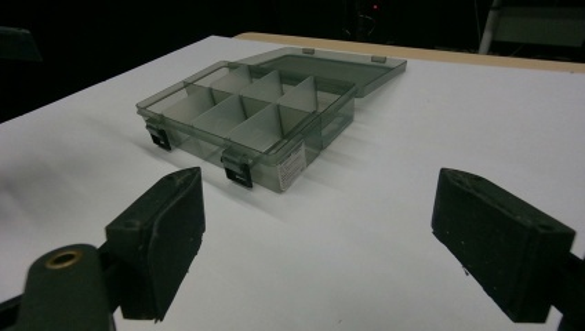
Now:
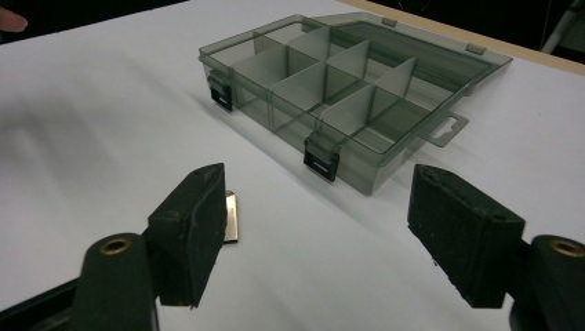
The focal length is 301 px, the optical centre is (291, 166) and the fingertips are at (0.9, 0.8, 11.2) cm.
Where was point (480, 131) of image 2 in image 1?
[379, 124]
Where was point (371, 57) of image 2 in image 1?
[285, 82]
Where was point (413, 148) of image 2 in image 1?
[316, 147]
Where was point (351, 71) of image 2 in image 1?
[263, 97]
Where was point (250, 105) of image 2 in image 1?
[186, 142]
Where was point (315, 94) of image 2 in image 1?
[237, 122]
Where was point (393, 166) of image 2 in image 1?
[298, 164]
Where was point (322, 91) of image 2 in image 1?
[244, 118]
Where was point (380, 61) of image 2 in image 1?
[291, 84]
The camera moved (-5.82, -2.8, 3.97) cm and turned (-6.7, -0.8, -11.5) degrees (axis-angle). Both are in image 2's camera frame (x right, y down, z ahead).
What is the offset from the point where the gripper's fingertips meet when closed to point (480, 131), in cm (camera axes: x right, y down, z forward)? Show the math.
Match in image 1: (379, 124)
Lens distortion: small
Corrected for the turn = (379, 124) rotated by (6.7, 0.8, 11.5) degrees = (396, 107)
Disparity in x = 396 - 480 = -84 px
Pixels from centre = 396 - 291 = 105 px
Depth = (focal length * move right - pixels from centre * move ahead) / disparity = (301 * (-5.82) - 105 * 3.97) / (-84) = (-1751.82 - 416.85) / (-84) = -2168.67 / (-84) = 25.8 cm
Right of the camera: about 16.4 cm
Down from the camera: about -3.0 cm
Offset = (right, down, depth) - fingertips = (16.4, -3.0, 25.8) - (0.9, 0.8, 11.2) = (15.5, -3.8, 14.6) cm
Between the fingers? no
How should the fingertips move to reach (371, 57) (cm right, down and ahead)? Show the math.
Match in image 1: (285, 82)
Lens distortion: small
Corrected for the turn = (285, 82) rotated by (6.7, 0.8, 11.5) degrees = (310, 44)
Disparity in x = 310 - 371 = -61 px
Pixels from centre = 310 - 291 = 19 px
Depth = (focal length * move right - pixels from centre * move ahead) / disparity = (301 * (-5.82) - 19 * 3.97) / (-61) = (-1751.82 - 75.43) / (-61) = -1827.25 / (-61) = 30.0 cm
Right of the camera = (x - centre x) * depth / focal length = (371 - 291) * 30.0 / 301 = 8.0 cm
Down from the camera = (y - centre y) * depth / focal length = (57 - 166) * 30.0 / 301 = -10.9 cm
Offset = (right, down, depth) - fingertips = (8.0, -10.9, 30.0) - (0.9, 0.8, 11.2) = (7.1, -11.7, 18.8) cm
Between the fingers? no
